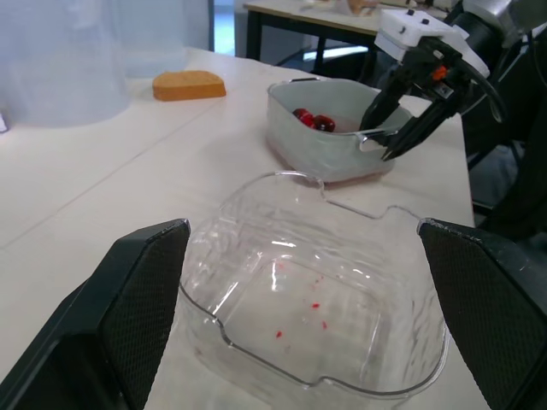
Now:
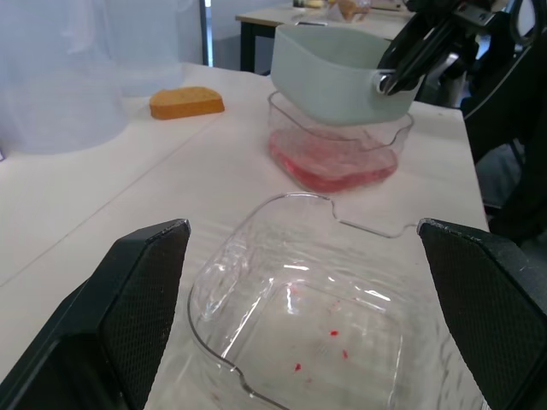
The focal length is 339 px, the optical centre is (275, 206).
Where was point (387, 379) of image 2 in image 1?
[362, 349]
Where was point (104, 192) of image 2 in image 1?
[104, 166]
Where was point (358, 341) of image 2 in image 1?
[338, 314]
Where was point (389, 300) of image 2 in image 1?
[370, 278]
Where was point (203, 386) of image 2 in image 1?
[188, 345]
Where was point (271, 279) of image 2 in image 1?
[259, 254]
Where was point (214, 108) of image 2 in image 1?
[216, 93]
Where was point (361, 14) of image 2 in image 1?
[370, 8]
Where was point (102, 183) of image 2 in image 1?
[102, 158]
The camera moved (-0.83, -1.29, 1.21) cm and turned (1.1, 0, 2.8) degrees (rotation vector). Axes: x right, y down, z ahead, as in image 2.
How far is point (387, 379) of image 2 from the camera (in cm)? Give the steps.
In image 1: (362, 349)
Lens distortion: small
With the camera's turn undone = (362, 349) rotated by (-1.1, 0, -2.8) degrees = (370, 352)
Parallax in y = 352 − 379 = -27 px
Pixels from centre = 352 − 206 = 146 px
Depth = (focal length × move down − pixels from centre × move ahead) ÷ parallax = (339 × (-1.29) − 146 × 1.21) ÷ (-27) = (-437.31 − 176.66) ÷ (-27) = -613.97 ÷ (-27) = 22.7 cm
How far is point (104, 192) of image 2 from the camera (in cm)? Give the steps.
In image 1: (104, 166)
Lens distortion: small
With the camera's turn undone = (104, 166) rotated by (-1.1, 0, -2.8) degrees = (103, 181)
Parallax in y = 181 − 192 = -11 px
Pixels from centre = 181 − 206 = -25 px
Depth = (focal length × move down − pixels from centre × move ahead) ÷ parallax = (339 × (-1.29) − (-25) × 1.21) ÷ (-11) = (-437.31 − (-30.25)) ÷ (-11) = -407.06 ÷ (-11) = 37.0 cm
